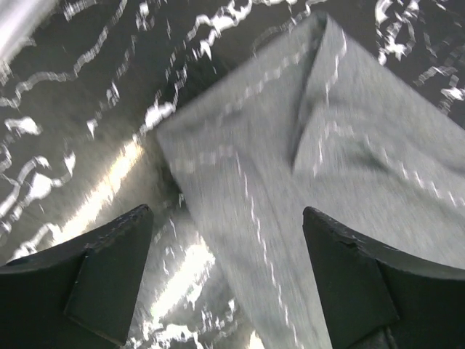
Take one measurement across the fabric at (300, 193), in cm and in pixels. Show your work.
Physical size ~ 24.5 cm
Edge pixels: (211, 247), (438, 111)
Size in pixels = sqrt((438 - 211)**2 + (247 - 111)**2) = 265 px
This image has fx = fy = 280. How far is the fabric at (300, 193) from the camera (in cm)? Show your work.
Distance from the camera = focal length * physical size / size in pixels = 280 * 24.5 / 265 = 25.9 cm
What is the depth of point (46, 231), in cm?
22.9
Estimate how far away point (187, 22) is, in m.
0.235
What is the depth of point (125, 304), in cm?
10.8
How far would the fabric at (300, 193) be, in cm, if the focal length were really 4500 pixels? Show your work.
Distance from the camera = focal length * physical size / size in pixels = 4500 * 24.5 / 265 = 416.0 cm
